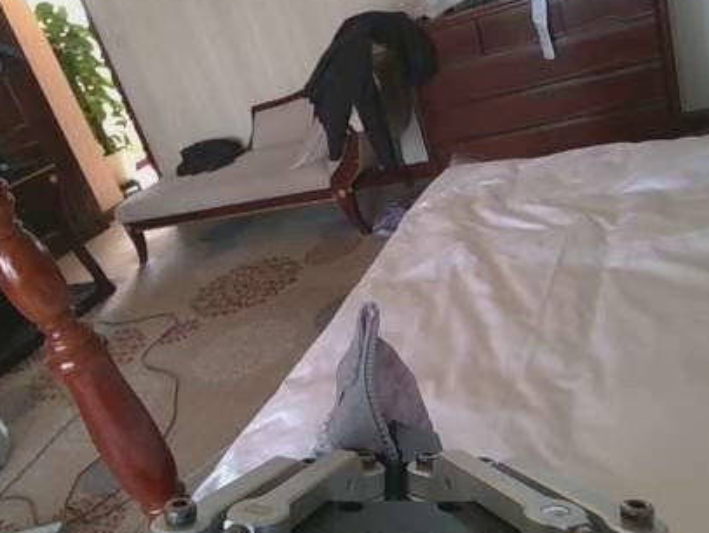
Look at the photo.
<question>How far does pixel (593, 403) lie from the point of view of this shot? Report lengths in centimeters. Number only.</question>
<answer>86.2</answer>
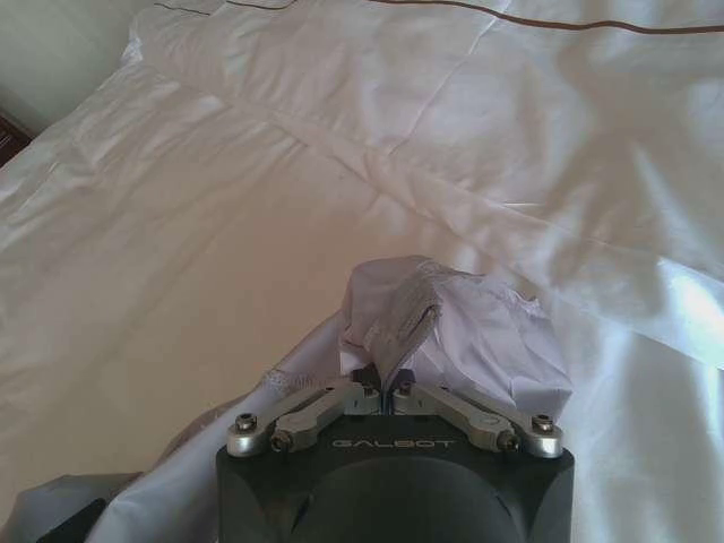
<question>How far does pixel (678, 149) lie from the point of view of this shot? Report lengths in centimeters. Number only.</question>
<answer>27.3</answer>
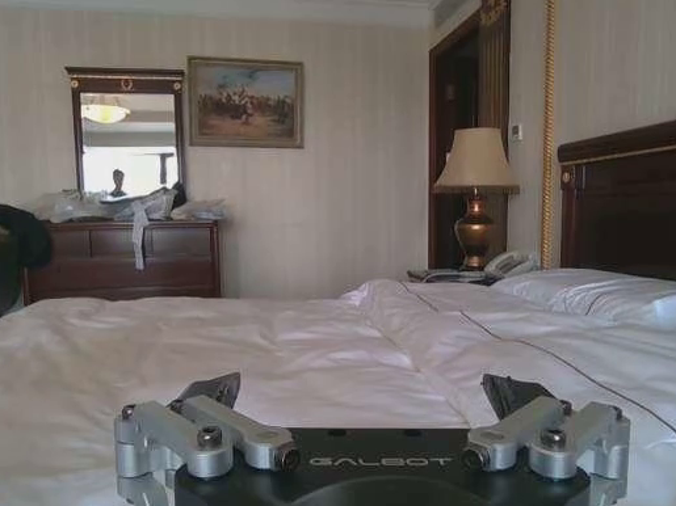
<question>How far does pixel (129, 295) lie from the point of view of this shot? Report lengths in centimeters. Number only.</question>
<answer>317.8</answer>
